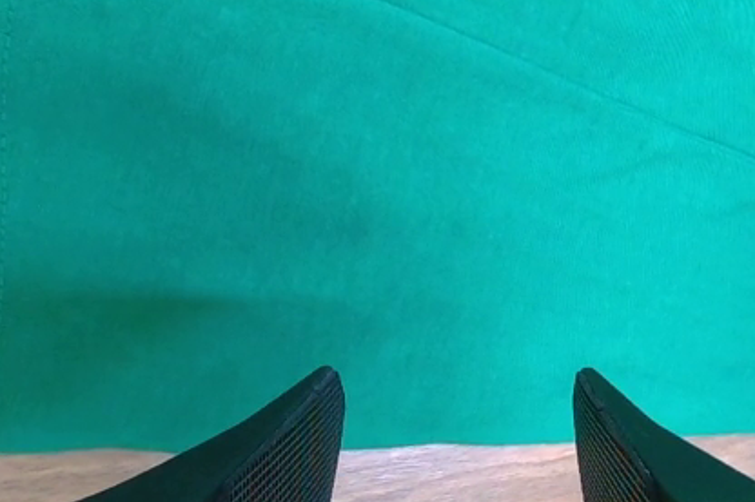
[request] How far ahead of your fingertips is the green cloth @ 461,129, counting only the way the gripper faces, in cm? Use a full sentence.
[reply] The green cloth @ 461,129 lies ahead of the gripper tips, along the gripper axis, by 8.2 cm.
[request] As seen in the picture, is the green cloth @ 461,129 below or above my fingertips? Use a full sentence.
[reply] The green cloth @ 461,129 appears above the fingertips in the picture.
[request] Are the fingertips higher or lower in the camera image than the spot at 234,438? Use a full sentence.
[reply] In the camera image, the fingertips appear higher than the spot at 234,438.
